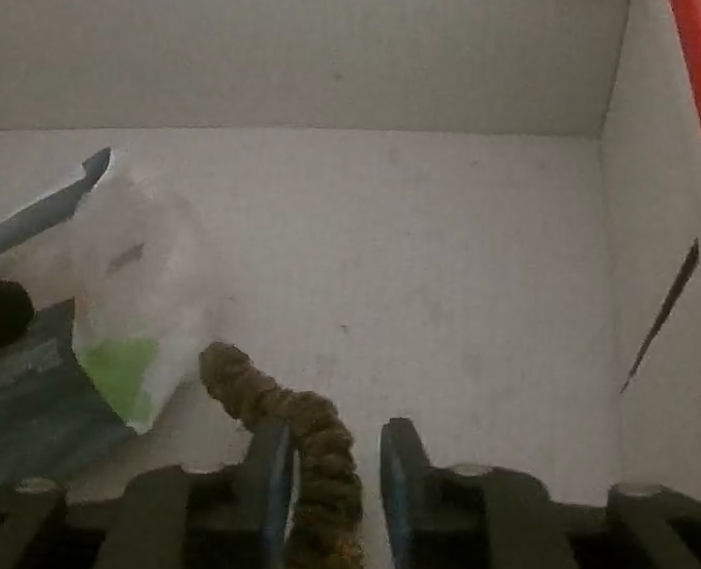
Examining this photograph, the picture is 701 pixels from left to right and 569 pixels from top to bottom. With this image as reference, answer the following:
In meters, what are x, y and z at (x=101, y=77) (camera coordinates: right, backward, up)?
(-0.093, -0.270, 0.077)

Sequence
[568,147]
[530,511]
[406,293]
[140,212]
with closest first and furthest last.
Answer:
[530,511]
[140,212]
[406,293]
[568,147]

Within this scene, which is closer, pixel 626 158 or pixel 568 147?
pixel 626 158

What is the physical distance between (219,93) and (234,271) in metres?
0.068

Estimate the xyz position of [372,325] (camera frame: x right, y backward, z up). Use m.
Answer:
(0.007, -0.239, -0.013)

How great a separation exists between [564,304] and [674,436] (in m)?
0.082

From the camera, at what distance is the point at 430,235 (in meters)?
0.254

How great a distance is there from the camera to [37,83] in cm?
27.3

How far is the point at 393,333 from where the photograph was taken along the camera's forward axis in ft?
0.778

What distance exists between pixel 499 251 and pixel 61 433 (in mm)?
146

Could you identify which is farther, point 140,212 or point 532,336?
point 532,336

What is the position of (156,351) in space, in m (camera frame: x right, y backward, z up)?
(-0.053, -0.208, -0.019)

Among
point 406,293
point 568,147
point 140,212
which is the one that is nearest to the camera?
point 140,212

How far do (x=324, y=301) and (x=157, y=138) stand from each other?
0.324ft

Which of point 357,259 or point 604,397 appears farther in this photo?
point 357,259

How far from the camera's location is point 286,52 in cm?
25.3

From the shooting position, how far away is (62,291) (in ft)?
0.613

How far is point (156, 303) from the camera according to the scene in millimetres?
206

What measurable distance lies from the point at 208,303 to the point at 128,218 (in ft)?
0.147

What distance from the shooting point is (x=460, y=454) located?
21.5 centimetres

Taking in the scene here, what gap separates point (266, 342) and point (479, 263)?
7.2 cm

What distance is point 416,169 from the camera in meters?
0.269

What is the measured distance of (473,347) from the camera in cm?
23.2
